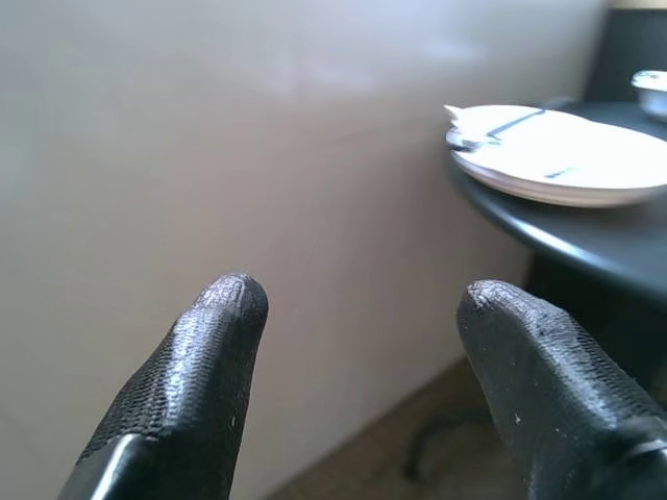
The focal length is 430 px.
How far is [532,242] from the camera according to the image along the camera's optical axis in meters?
0.362

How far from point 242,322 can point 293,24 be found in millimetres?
413

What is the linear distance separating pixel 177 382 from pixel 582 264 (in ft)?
1.126

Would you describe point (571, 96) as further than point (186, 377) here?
Yes

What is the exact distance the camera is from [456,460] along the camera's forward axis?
33.79 inches

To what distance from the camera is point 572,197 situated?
370mm

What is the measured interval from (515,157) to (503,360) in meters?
0.399

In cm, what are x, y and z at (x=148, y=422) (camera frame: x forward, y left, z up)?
(5.9, 2.6, -2.4)

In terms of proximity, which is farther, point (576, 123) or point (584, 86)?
point (584, 86)

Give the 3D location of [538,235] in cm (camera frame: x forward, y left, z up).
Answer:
(35.9, -17.3, 1.5)

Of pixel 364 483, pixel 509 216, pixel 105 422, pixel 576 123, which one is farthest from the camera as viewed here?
pixel 364 483

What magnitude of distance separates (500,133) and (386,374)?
1.860 ft

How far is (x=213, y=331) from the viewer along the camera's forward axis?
0.073 meters

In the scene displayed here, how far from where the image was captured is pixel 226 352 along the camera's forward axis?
0.236 ft

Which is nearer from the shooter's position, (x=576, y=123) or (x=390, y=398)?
(x=576, y=123)

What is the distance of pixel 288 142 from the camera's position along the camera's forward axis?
0.475 meters

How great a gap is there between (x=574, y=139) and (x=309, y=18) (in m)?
0.331

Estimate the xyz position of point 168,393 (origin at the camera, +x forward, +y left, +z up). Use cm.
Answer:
(6.1, 2.5, -2.0)

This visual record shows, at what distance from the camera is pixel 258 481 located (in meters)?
0.783

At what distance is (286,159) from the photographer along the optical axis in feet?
1.586

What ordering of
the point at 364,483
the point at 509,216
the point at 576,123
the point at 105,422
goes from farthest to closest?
the point at 364,483 → the point at 576,123 → the point at 509,216 → the point at 105,422

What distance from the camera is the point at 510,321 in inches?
3.14

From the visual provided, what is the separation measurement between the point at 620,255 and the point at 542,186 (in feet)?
0.279
